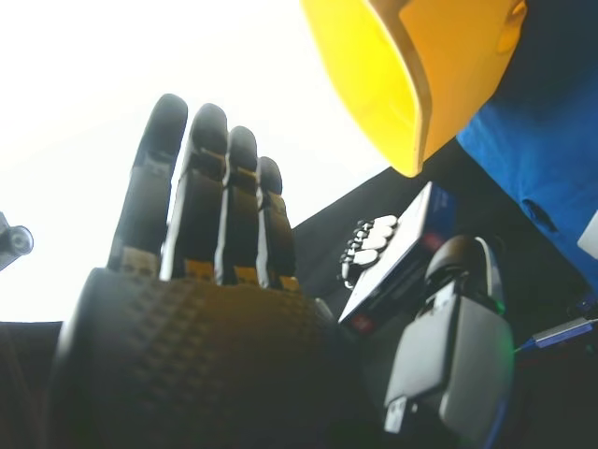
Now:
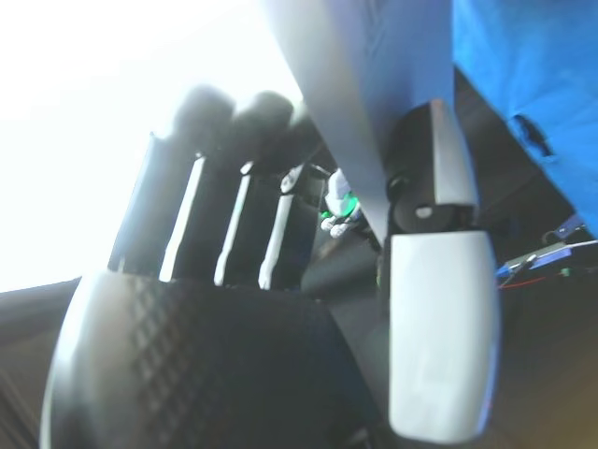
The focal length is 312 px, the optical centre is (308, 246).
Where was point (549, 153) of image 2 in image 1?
[556, 229]
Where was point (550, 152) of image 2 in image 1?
[556, 229]
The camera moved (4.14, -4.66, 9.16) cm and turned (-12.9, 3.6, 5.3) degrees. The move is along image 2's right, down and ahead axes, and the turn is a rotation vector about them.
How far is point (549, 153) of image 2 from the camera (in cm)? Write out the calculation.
Same point in image 1: (556, 229)
Lens distortion: too large to triangulate
Depth by eye ≈ 30.6 cm
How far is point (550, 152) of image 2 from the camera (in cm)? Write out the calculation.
Same point in image 1: (556, 229)
Lens distortion: too large to triangulate
Depth by eye ≈ 30.5 cm
